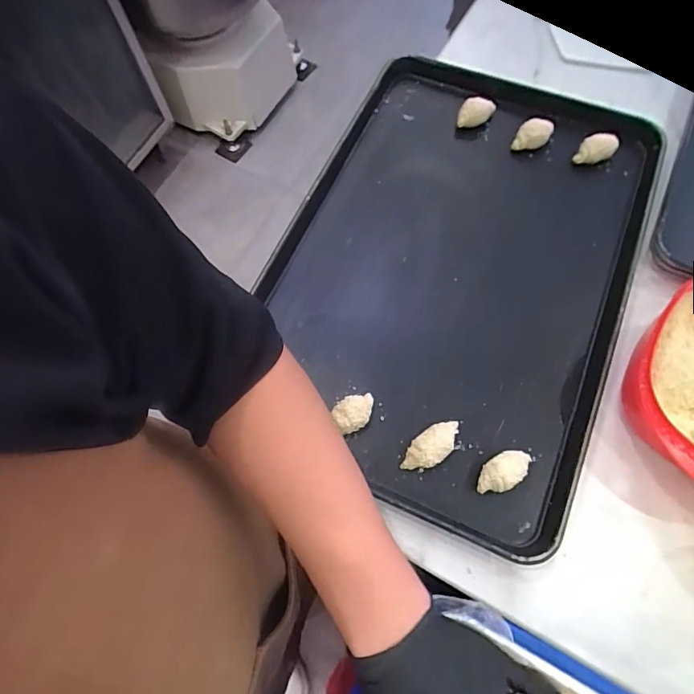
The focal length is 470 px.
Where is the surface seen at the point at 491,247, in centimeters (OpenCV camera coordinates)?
(18.0, -12.4, 58.4)

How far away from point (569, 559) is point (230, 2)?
1745mm

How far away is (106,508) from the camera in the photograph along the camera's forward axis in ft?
0.66

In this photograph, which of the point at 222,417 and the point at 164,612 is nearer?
the point at 164,612

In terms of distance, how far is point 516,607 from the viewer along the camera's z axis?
1.487 ft

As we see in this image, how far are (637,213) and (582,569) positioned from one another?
43.4 centimetres

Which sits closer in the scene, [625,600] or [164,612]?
[164,612]

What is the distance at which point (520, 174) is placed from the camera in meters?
0.64

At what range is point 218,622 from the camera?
0.988ft

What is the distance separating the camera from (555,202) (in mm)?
618

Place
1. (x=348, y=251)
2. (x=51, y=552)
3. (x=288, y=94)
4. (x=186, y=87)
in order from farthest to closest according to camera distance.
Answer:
(x=186, y=87) > (x=288, y=94) > (x=348, y=251) > (x=51, y=552)

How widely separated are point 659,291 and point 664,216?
0.09 meters

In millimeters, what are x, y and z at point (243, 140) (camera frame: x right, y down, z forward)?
(-412, -826, 1865)

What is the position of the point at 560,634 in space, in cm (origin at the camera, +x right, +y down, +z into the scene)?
(20.3, 27.4, 44.4)

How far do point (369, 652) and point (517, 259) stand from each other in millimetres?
457

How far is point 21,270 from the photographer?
149 mm

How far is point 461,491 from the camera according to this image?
19.32 inches

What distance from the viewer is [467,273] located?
22.55 inches

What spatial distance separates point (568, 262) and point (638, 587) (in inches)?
14.13

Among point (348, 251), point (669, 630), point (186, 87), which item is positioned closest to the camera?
point (669, 630)

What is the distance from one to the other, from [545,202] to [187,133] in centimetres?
184.6

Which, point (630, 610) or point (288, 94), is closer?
point (630, 610)

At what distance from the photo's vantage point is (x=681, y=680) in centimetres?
43.2
